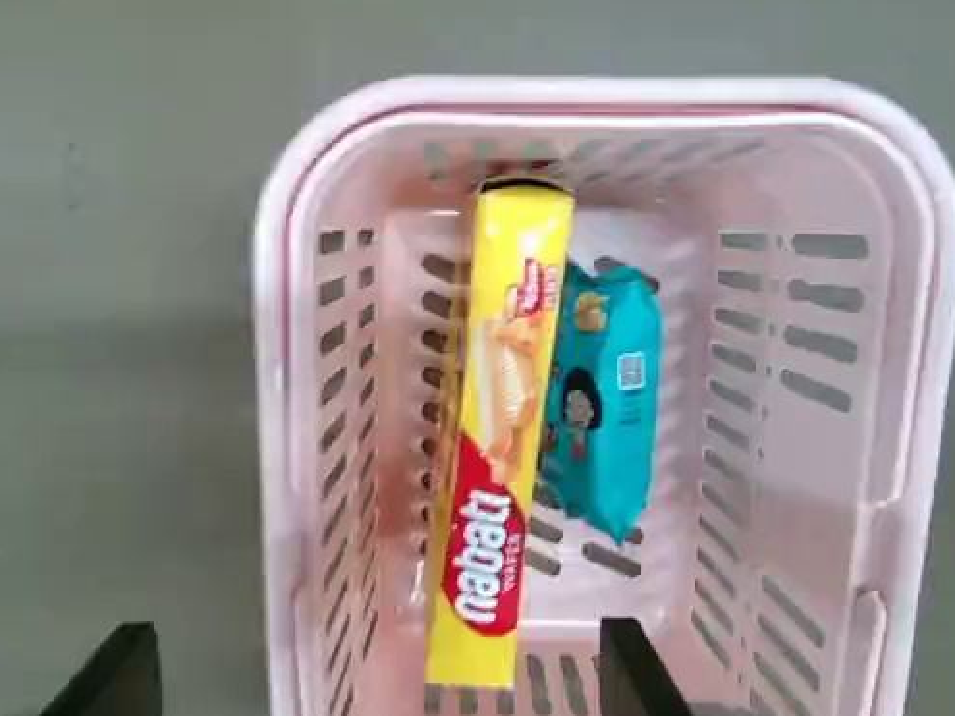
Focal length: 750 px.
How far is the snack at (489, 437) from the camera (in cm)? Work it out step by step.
Actual size: about 19.8 cm
Edges: (459, 684), (521, 180)
Size in pixels = sqrt((521 - 459)^2 + (684 - 180)^2) = 508 px
Depth = focal length * actual size / size in pixels = 750 * 19.8 / 508 = 29.2 cm
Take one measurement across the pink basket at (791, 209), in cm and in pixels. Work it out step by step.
Actual size: about 19.7 cm
Edges: (261, 450), (936, 450)
Size in pixels = 936 - 261 = 675 px
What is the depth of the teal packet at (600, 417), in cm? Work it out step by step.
Actual size: about 11.2 cm
Edges: (590, 521), (615, 269)
Size in pixels = sqrt((615 - 590)^2 + (521 - 269)^2) = 253 px
Depth = focal length * actual size / size in pixels = 750 * 11.2 / 253 = 33.2 cm
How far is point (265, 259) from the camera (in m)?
0.21
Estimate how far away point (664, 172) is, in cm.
29.2
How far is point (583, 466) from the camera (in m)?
0.33
